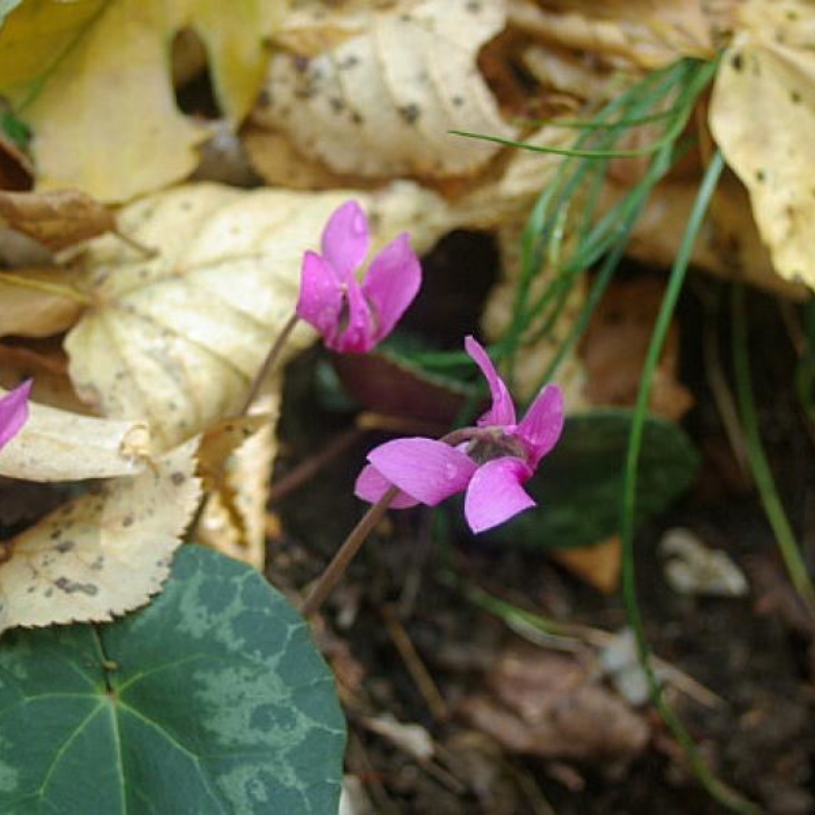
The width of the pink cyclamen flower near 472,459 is 27 millimeters.
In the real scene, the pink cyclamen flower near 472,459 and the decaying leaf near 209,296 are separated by 83 millimeters, point to point.
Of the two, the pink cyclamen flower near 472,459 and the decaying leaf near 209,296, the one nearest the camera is the pink cyclamen flower.
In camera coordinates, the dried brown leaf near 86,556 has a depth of 277 millimeters.
